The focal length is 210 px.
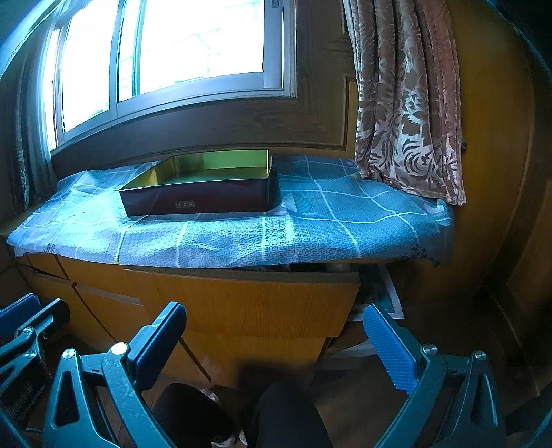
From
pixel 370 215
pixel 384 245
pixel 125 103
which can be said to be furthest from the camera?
pixel 125 103

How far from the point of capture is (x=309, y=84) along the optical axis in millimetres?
486

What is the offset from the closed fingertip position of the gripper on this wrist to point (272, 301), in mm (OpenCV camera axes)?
(-3, 41, 134)

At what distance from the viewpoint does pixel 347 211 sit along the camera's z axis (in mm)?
337

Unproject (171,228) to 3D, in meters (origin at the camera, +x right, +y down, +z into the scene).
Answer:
(-0.139, -0.016, 0.265)

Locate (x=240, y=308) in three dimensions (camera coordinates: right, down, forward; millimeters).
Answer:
(-45, 93, 275)

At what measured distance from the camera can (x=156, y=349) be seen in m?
0.071

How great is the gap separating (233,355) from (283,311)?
0.302 m

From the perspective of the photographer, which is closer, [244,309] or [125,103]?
[244,309]

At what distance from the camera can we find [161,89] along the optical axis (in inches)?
21.99

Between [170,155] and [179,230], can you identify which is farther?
[170,155]

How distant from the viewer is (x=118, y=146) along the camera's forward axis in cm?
58.1

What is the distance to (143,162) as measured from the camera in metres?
0.618

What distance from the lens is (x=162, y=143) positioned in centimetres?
59.0

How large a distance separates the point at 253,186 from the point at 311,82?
17.14 inches

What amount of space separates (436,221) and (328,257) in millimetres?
233

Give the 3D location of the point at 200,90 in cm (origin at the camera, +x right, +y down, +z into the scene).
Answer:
(-25.4, -51.8, 56.9)

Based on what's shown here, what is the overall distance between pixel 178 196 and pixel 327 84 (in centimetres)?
51.8

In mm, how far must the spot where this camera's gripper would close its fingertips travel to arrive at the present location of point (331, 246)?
129

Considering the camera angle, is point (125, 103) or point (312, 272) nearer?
point (312, 272)

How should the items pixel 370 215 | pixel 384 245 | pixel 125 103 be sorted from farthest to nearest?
pixel 125 103, pixel 370 215, pixel 384 245

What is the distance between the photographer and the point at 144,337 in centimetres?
7.1

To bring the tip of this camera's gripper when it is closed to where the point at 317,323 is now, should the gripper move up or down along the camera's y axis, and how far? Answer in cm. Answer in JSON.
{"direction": "down", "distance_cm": 8.4}

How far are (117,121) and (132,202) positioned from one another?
596 millimetres

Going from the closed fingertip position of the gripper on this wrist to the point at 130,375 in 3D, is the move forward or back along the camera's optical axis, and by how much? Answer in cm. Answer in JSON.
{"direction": "back", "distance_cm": 7.7}

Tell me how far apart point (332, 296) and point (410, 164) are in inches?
14.89

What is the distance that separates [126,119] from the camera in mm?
562
